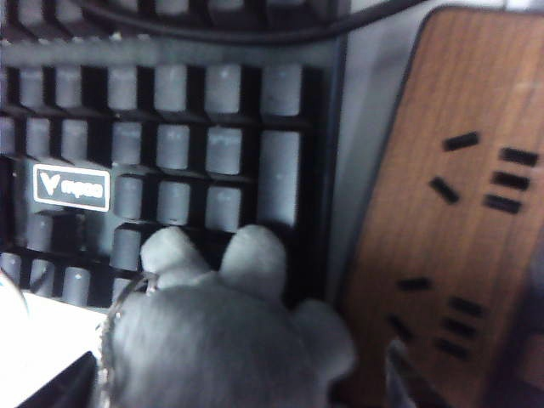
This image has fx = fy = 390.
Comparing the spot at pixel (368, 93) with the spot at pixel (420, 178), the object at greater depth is the spot at pixel (368, 93).
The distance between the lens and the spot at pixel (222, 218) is 0.127 metres.
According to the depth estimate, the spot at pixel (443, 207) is 0.107 metres from the camera.
